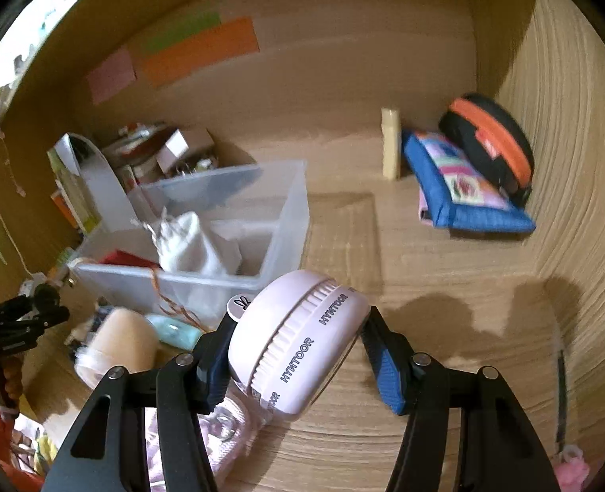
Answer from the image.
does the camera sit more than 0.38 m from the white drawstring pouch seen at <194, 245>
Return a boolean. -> false
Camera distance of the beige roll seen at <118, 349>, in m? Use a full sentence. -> The camera's distance to the beige roll seen at <118, 349> comes out to 0.129 m.
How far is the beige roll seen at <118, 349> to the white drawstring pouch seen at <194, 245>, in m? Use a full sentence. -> The Euclidean distance from the beige roll seen at <118, 349> to the white drawstring pouch seen at <194, 245> measures 0.103 m.
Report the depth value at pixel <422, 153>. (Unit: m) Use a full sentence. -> The distance from the camera to pixel <422, 153> is 0.247 m.
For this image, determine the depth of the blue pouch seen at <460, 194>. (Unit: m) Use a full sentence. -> The distance between the lens and the blue pouch seen at <460, 194> is 0.187 m.
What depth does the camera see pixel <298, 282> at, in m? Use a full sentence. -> Measured from the camera, pixel <298, 282> is 0.085 m away.
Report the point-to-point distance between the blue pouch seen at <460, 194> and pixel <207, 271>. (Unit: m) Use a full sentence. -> Between the blue pouch seen at <460, 194> and pixel <207, 271>, the distance is 0.232 m.
